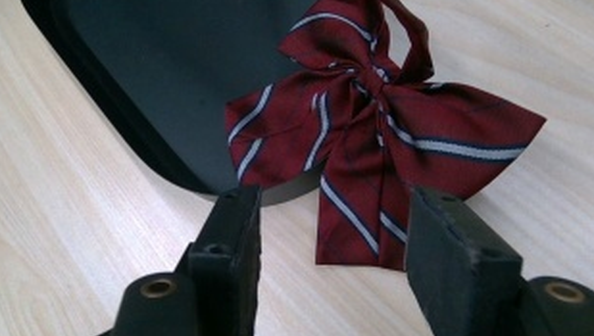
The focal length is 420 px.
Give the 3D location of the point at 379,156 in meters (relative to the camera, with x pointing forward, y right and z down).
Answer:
(0.185, 0.036, -0.005)

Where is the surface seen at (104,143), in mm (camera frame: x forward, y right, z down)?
(267, -124, -16)

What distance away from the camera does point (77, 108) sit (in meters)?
0.281

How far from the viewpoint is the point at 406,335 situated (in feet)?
0.630

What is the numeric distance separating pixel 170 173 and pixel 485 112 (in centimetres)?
17.1

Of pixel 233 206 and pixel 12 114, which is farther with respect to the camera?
pixel 12 114

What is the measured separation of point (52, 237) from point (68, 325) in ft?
0.184

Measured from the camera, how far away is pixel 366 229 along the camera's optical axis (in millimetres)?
197

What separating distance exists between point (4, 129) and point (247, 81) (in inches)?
7.17

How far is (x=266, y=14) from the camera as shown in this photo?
0.264 meters

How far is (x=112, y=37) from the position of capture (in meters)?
0.290

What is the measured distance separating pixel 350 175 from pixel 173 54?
0.499 feet

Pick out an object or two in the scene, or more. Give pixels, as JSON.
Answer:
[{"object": "bow tie", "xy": [368, 120]}]

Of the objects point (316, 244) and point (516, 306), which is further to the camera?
point (316, 244)

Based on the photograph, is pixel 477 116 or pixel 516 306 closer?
pixel 516 306

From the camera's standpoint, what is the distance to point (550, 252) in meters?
0.189

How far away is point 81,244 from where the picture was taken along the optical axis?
24.9 cm

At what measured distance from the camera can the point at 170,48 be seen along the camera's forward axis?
27.4cm
